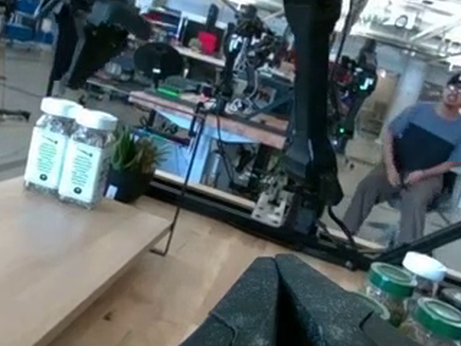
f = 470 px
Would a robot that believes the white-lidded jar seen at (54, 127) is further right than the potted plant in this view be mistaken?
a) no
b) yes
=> b
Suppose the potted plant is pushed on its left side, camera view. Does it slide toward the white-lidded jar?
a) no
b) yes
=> a
